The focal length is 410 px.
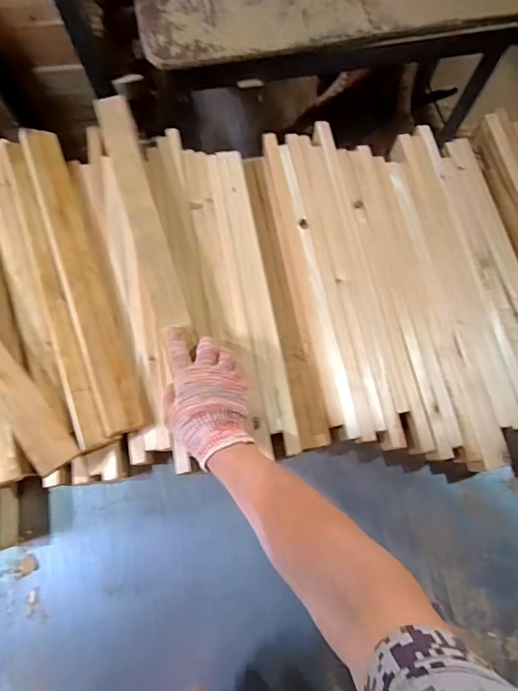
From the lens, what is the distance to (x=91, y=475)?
54.7cm

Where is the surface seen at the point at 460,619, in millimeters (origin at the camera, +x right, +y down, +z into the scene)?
(263, 359, 539)

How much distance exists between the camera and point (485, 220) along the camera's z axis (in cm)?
65.3

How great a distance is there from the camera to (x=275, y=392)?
57.5 centimetres

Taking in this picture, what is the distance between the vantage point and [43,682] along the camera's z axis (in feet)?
1.71

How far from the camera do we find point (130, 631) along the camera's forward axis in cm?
54.6

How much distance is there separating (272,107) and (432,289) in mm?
887

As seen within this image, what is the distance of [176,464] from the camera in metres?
0.55

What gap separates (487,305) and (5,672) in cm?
81.7

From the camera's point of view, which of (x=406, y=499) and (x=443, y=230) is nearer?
(x=406, y=499)

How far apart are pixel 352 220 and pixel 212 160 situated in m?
0.25

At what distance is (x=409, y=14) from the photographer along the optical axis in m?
0.80

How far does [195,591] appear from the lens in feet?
1.84

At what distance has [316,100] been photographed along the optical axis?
124.1 cm

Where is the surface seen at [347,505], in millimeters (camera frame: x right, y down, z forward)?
(125, 225, 580)

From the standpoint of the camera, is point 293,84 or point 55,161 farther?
point 293,84

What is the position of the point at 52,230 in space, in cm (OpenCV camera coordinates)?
(-30.2, -16.7, 60.2)

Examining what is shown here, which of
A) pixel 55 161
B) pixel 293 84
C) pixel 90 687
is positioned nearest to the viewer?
pixel 90 687

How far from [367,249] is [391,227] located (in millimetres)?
58

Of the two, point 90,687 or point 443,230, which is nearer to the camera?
point 90,687

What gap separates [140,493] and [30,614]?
7.76 inches

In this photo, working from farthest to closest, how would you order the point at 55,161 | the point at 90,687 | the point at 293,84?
the point at 293,84
the point at 55,161
the point at 90,687

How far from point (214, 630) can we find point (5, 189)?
703 millimetres
